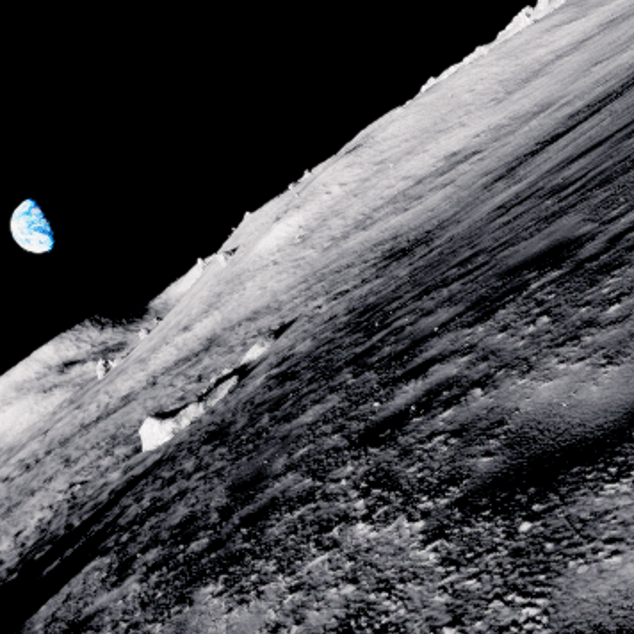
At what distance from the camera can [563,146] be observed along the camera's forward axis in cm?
1803

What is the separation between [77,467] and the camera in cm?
3775

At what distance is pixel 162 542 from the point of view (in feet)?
22.4

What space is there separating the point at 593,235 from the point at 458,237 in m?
9.82

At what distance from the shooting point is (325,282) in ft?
123

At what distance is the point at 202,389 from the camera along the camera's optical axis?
32084 mm

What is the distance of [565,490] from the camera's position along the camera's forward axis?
93.7 inches

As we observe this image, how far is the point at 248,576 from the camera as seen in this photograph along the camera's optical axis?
4.02m

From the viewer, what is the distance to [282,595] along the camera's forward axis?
341 centimetres

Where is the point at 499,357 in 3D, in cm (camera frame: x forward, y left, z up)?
(429, -140, -29)

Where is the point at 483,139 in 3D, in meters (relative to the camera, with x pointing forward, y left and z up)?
(46.33, -14.21, 15.12)

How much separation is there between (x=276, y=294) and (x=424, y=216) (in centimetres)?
1954

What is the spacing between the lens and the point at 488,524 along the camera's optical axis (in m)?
2.57

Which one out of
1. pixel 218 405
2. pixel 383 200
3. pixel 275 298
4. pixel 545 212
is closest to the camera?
pixel 545 212

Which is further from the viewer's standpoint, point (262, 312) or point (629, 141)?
point (262, 312)

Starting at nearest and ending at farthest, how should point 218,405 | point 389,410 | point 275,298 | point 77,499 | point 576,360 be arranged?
1. point 576,360
2. point 389,410
3. point 218,405
4. point 77,499
5. point 275,298

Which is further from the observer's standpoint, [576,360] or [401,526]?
[576,360]

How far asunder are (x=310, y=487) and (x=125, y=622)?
1920mm

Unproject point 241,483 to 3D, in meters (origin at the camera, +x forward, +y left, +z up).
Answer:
(6.68, 0.82, -1.84)

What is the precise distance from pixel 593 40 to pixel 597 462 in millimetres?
60639

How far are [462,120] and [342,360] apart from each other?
5617 cm

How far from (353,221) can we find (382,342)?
48.4 m

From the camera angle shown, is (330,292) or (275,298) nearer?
(330,292)
